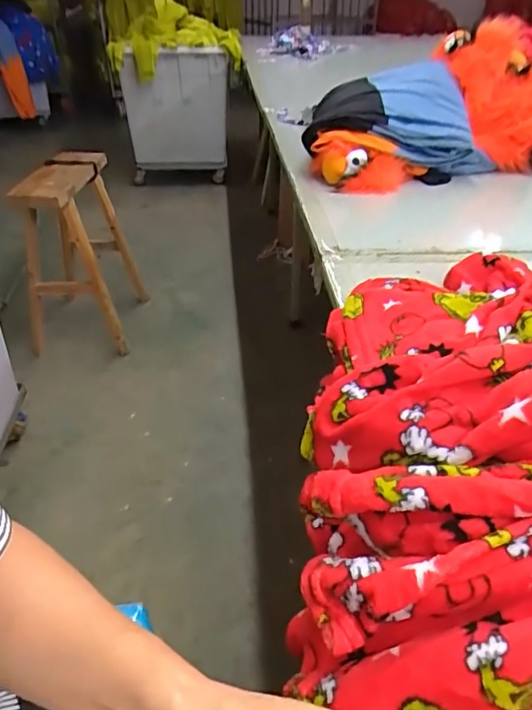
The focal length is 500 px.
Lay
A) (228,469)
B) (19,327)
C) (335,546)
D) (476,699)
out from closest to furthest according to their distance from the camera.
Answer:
(476,699)
(335,546)
(228,469)
(19,327)

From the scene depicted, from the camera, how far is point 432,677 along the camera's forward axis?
1.005ft

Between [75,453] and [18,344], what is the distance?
0.56m

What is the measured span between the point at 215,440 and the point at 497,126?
1114 mm

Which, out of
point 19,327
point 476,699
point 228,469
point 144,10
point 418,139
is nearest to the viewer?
point 476,699

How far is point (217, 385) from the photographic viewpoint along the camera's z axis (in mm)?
1687

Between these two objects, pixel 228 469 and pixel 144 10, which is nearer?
pixel 228 469

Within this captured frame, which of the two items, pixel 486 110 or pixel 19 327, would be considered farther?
pixel 19 327

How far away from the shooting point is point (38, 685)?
26.1 cm

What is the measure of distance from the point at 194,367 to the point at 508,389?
1.42m

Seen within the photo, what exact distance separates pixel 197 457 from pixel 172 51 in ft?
6.30

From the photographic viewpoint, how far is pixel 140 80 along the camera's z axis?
8.207 feet

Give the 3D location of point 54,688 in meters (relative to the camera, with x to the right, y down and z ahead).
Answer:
(-0.110, 0.172, 0.255)

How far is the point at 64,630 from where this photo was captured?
256 millimetres

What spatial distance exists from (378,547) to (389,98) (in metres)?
1.05

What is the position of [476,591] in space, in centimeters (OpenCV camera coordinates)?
(13.6, 15.3, 32.3)

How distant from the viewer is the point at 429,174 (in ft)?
3.91

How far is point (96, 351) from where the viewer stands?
73.73 inches

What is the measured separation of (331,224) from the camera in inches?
46.70

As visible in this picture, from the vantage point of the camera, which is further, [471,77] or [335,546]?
[471,77]

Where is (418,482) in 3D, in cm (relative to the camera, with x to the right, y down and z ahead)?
(10.6, 8.8, 34.7)

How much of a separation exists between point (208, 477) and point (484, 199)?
40.34 inches

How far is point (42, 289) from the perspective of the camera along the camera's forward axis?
1.72 meters
